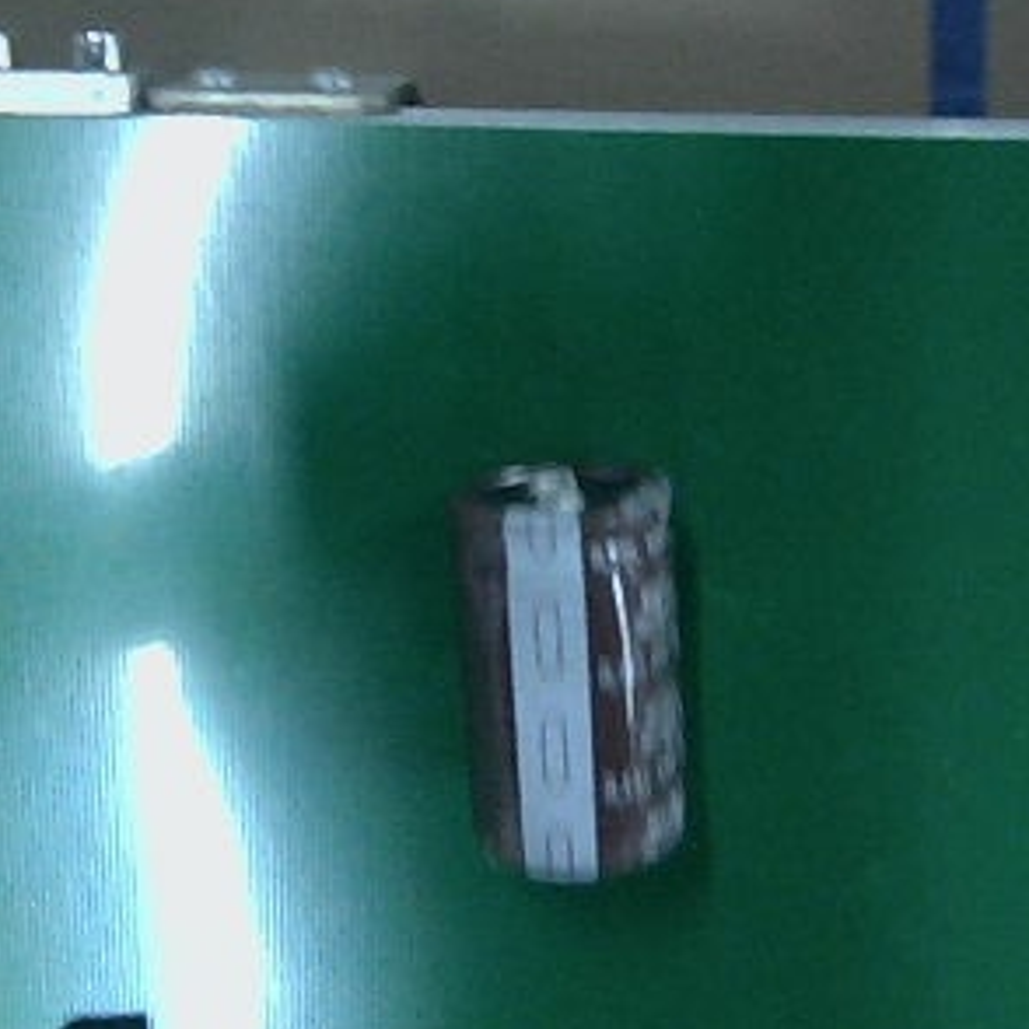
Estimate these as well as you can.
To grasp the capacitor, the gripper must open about 1.2 inches.
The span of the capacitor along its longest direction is 2.4 inches.
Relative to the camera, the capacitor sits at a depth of 8.6 inches.
